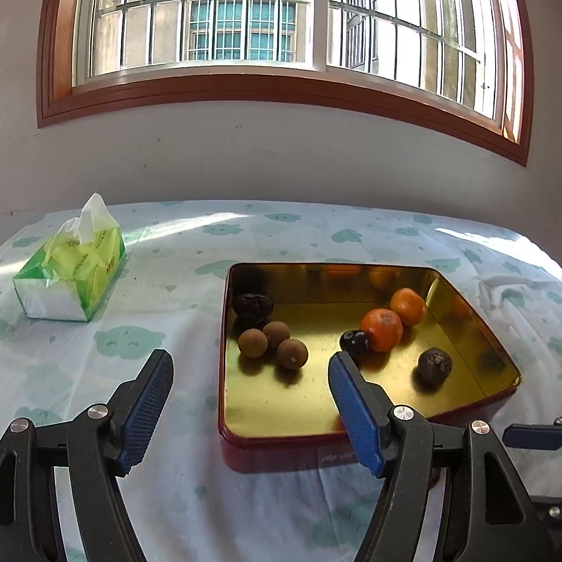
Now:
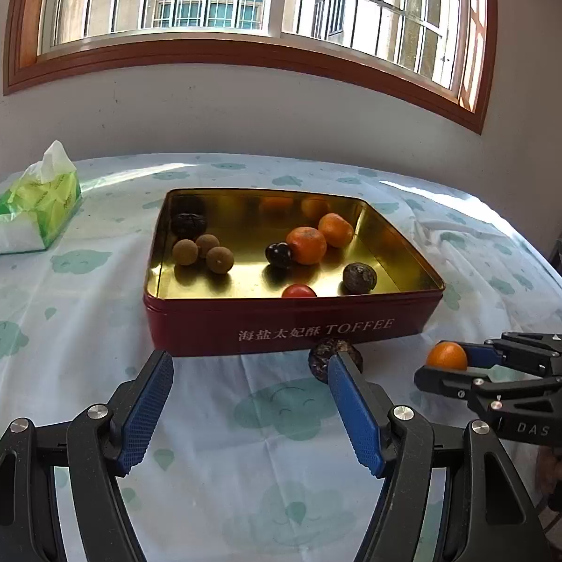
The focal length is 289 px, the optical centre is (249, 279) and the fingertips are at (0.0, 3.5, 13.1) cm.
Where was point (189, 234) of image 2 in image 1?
[255, 319]
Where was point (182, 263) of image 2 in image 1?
[249, 355]
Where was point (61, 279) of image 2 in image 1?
[109, 364]
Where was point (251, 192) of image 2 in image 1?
[316, 266]
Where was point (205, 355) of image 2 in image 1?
[281, 471]
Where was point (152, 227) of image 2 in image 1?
[215, 312]
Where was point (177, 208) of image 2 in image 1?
[239, 284]
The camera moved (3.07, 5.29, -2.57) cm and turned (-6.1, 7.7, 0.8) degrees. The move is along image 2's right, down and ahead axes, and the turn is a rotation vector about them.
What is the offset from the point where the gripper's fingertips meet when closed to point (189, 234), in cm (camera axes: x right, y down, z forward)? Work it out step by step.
Same point in image 1: (255, 319)
Lens distortion: small
Corrected for the turn = (255, 319) rotated by (6.1, -7.7, -0.8) degrees = (216, 288)
Shift in y = 288 - 234 = 54 px
Pixels from centre = 288 - 279 = 9 px
Depth = (focal length * move down - pixels from centre * move ahead) / shift = (289 * 5.29 - 9 * (-2.57)) / 54 = (1528.81 - (-23.13)) / 54 = 1551.94 / 54 = 28.7 cm
Right of the camera = (x - centre x) * depth / focal length = (189 - 249) * 28.7 / 289 = -6.0 cm
Down from the camera = (y - centre y) * depth / focal length = (234 - 279) * 28.7 / 289 = -4.5 cm
Offset = (right, down, depth) - fingertips = (-6.0, -4.5, 28.7) - (0.0, 3.5, 13.1) = (-6.0, -8.0, 15.6) cm
Between the fingers? no
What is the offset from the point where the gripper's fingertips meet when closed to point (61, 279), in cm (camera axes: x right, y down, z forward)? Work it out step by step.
Same point in image 1: (109, 364)
Lens distortion: too large to triangulate
Depth ~ 23.4 cm
Right of the camera ~ -18.0 cm
Down from the camera ~ 0.0 cm
Offset = (right, down, depth) - fingertips = (-18.0, 0.0, 23.4) - (0.0, 3.5, 13.1) = (-18.0, -3.5, 10.3) cm
Between the fingers? no
